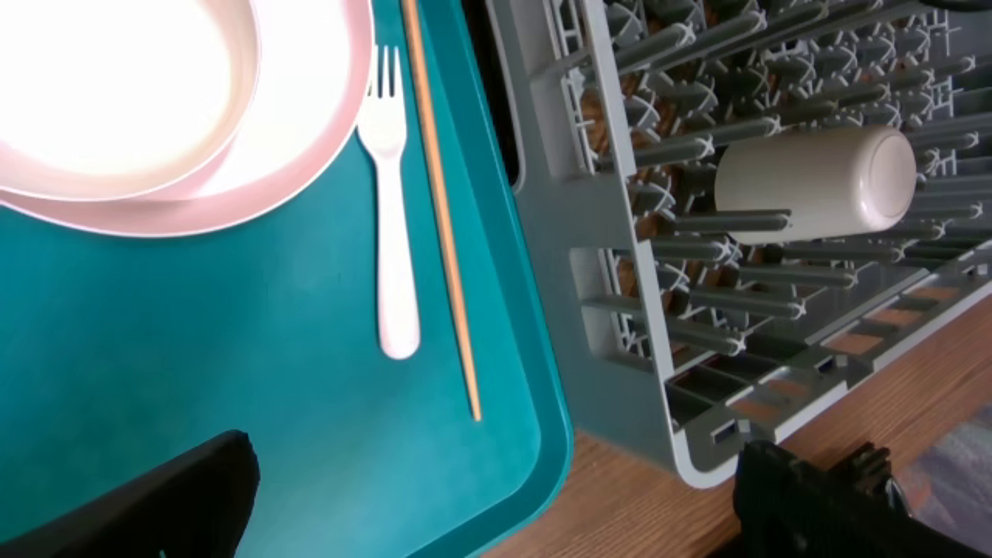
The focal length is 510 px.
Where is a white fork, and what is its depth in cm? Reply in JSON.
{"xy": [383, 110], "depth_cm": 25.7}
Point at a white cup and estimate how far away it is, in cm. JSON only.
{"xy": [834, 175], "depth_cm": 26.8}
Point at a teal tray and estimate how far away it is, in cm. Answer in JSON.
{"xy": [180, 340], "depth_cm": 23.2}
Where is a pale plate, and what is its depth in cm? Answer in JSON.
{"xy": [318, 31], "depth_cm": 24.1}
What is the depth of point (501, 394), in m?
0.311
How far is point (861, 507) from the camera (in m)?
0.067
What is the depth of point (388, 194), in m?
0.260
